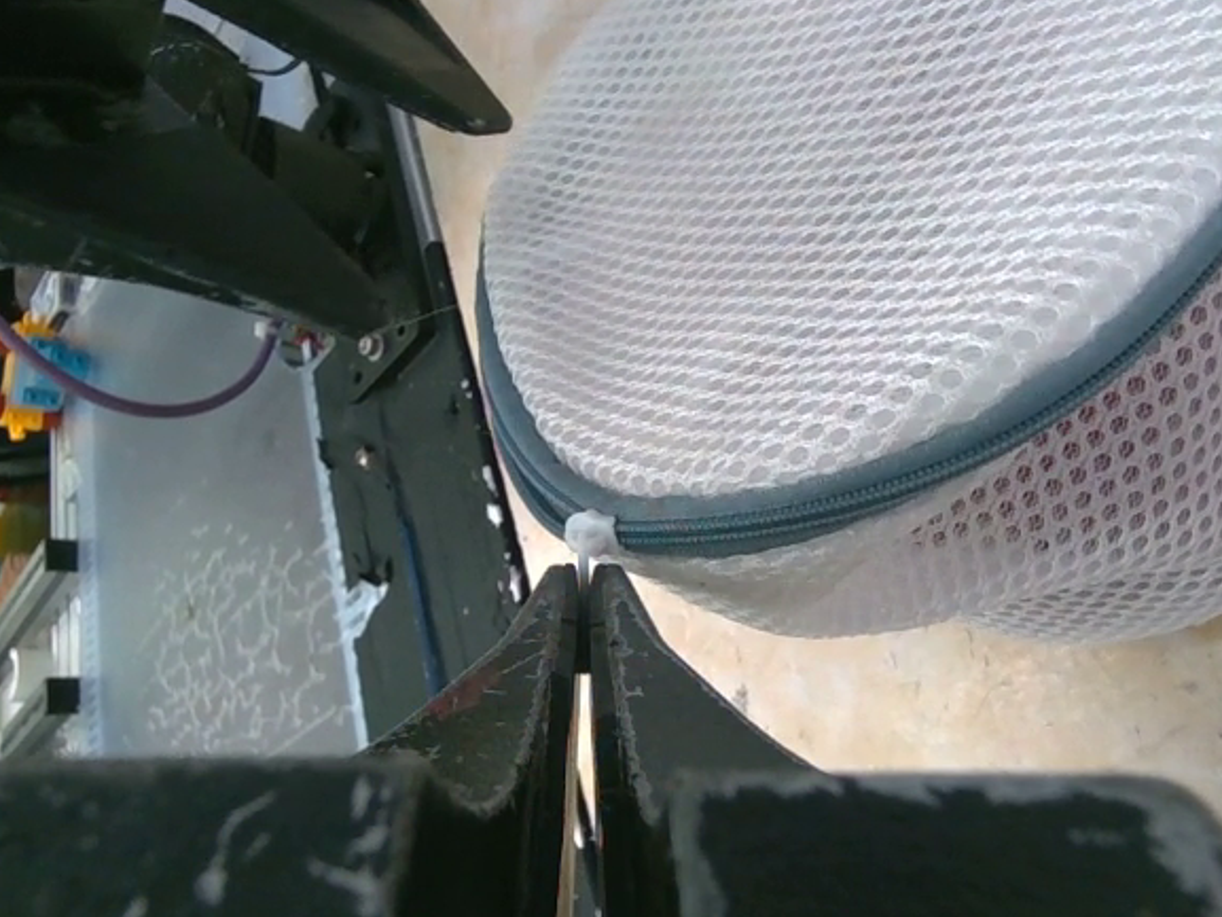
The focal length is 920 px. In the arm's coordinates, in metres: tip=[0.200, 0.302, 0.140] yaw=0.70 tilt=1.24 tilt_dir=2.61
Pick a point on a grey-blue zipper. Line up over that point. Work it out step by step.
Grey-blue zipper: pixel (746, 524)
Spot straight below the gripper: (936, 618)
Error right in the picture ≈ 0.031 m, ignoring height (the point only appears left of the landing spot because of the viewpoint)
Error up in the picture ≈ 0.007 m
Picture right, in the arm's axes = (cos(yaw), sin(yaw)) = (cos(0.70), sin(0.70)) = (0.765, 0.644)
Picture up, in the arm's axes = (-sin(yaw), cos(yaw)) = (-0.644, 0.765)
Move = error right × picture right + error up × picture up = 0.031 × (0.765, 0.644) + 0.007 × (-0.644, 0.765) = (0.019, 0.025) m
Goal = tip + move = (0.200, 0.302) + (0.019, 0.025) = (0.219, 0.327) m
Distance to move = √(0.019² + 0.025²) = 0.031 m
Lined up to begin with (within 0.02 m)? 0.031 ≥ 0.02, so no
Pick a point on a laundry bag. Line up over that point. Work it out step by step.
Laundry bag: pixel (996, 238)
Spot straight below the gripper: (936, 618)
Error right in the picture ≈ 0.065 m
Error up in the picture ≈ 0.045 m
Picture right, in the arm's axes = (cos(yaw), sin(yaw)) = (cos(0.70), sin(0.70)) = (0.765, 0.644)
Picture up, in the arm's axes = (-sin(yaw), cos(yaw)) = (-0.644, 0.765)
Move = error right × picture right + error up × picture up = 0.065 × (0.765, 0.644) + 0.045 × (-0.644, 0.765) = (0.021, 0.076) m
Goal = tip + move = (0.200, 0.302) + (0.021, 0.076) = (0.221, 0.378) m
Distance to move = √(0.021² + 0.076²) = 0.079 m
Lined up to begin with (within 0.02 m)? 0.079 ≥ 0.02, so no
